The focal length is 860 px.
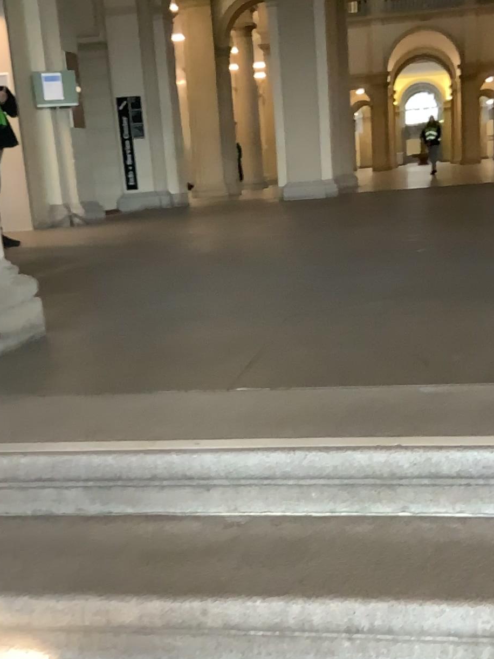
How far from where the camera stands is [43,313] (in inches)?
135

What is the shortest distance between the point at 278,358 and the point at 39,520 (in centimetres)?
84

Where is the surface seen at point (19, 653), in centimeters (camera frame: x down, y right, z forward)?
(56, -40, 149)

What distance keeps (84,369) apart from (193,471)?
32.2 inches

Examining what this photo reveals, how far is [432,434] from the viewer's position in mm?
1624

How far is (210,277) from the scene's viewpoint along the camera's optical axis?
4.11 m

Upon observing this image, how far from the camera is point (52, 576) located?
4.93 feet

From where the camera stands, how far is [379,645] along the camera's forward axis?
53.5 inches

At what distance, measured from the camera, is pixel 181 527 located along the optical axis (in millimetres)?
1658

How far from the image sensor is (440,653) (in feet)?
4.39

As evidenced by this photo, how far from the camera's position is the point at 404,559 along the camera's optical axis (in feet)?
4.79

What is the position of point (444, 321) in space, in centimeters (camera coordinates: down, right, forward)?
(-3, 62, 269)

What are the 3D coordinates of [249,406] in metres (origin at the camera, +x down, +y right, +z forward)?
(0.17, 0.01, 1.89)

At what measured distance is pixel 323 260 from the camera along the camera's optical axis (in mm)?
4358

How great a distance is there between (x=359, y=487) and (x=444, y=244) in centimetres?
326
